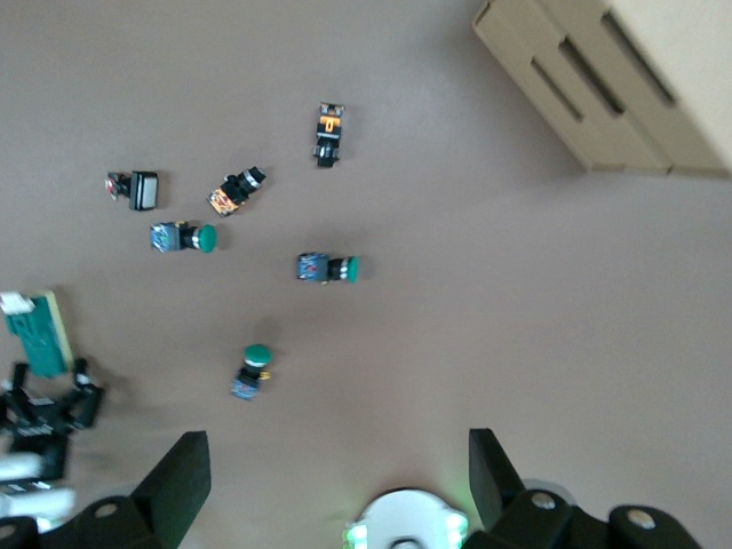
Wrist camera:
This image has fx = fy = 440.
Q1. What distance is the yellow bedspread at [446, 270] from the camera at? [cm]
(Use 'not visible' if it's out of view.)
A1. not visible

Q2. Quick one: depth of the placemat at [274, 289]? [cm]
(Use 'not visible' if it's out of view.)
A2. not visible

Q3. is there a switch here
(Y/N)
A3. Y

